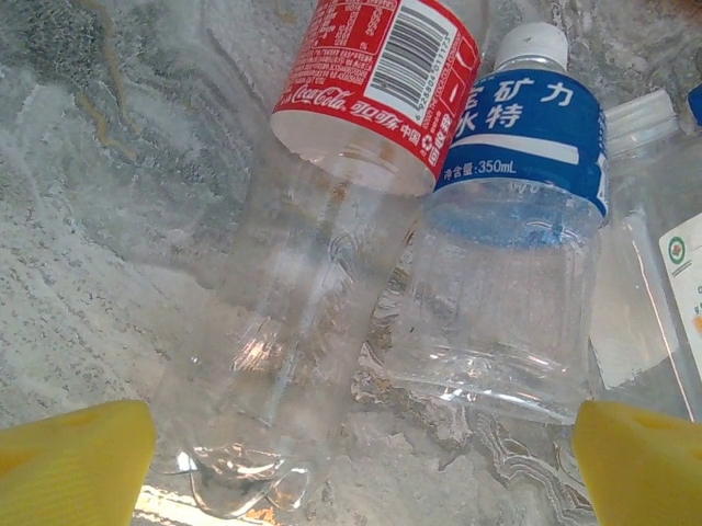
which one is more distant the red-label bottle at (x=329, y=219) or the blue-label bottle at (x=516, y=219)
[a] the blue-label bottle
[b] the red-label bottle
b
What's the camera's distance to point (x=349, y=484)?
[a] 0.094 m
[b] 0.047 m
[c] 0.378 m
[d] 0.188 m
d
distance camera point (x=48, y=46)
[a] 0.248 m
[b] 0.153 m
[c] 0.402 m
b
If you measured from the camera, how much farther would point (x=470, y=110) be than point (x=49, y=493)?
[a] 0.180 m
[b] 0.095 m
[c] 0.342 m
b
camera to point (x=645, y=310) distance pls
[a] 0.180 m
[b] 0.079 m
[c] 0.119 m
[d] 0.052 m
a
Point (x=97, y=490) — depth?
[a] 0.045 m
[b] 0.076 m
b
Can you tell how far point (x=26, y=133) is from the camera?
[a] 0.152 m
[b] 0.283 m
a
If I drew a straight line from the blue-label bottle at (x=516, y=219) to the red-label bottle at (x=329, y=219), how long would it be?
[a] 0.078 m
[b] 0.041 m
a
